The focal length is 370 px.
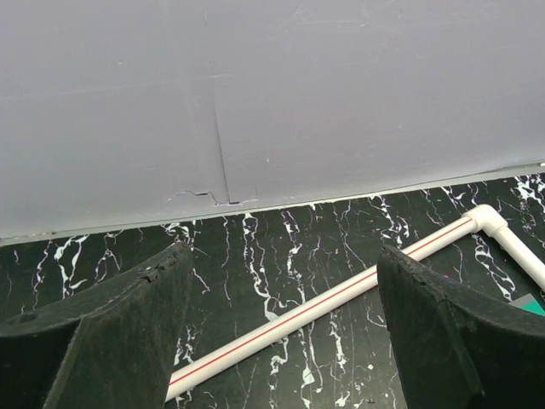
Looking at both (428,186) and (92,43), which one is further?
(428,186)

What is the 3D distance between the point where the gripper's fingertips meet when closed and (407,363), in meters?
0.06

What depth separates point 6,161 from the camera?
47.2 centimetres

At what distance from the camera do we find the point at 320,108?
1.544ft

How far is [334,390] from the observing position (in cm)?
43.9

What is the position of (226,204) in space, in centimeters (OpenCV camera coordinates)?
(-7.3, 0.1, 59.2)

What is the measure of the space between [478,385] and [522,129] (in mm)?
634

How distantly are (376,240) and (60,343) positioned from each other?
1.733 feet

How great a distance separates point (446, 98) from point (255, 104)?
0.26 m

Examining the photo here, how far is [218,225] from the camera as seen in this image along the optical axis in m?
0.58

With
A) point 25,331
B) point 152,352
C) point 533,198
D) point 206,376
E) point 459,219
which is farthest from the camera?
point 533,198

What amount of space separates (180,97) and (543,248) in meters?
0.57

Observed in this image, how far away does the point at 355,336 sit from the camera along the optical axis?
1.557ft

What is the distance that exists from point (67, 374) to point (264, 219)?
515 mm

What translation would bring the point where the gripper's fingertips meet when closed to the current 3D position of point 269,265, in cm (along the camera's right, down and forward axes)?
(-0.8, 6.9, 38.7)

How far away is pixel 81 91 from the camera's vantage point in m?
0.41

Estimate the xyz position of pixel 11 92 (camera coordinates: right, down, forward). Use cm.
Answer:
(-27.4, -11.8, 39.8)

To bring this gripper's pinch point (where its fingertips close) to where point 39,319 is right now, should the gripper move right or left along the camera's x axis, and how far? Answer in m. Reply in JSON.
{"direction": "left", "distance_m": 0.051}

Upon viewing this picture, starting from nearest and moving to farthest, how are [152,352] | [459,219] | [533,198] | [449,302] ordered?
1. [449,302]
2. [152,352]
3. [459,219]
4. [533,198]

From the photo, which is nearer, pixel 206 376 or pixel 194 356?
pixel 206 376

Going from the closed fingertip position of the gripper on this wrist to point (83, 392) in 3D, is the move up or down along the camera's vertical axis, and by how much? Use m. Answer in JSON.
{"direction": "down", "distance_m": 0.017}

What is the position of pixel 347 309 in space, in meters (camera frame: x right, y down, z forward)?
(0.102, 0.143, 0.495)

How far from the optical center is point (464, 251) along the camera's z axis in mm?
540

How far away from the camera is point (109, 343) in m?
0.08

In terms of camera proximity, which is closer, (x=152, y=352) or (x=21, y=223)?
(x=152, y=352)

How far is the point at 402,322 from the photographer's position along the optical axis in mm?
114

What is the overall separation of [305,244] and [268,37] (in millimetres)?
294
